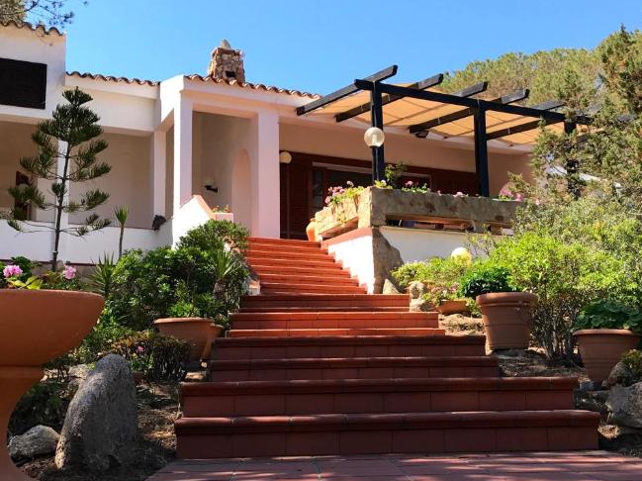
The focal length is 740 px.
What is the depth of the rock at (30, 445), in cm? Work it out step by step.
Edges: (7, 447), (59, 436)
Actual span ≈ 29.6 cm
Span in the image = √((59 − 7)² + (447 − 436)²) = 53 px
Depth = focal length × actual span / span in the image = 740 × 29.6 / 53 = 413.3 cm
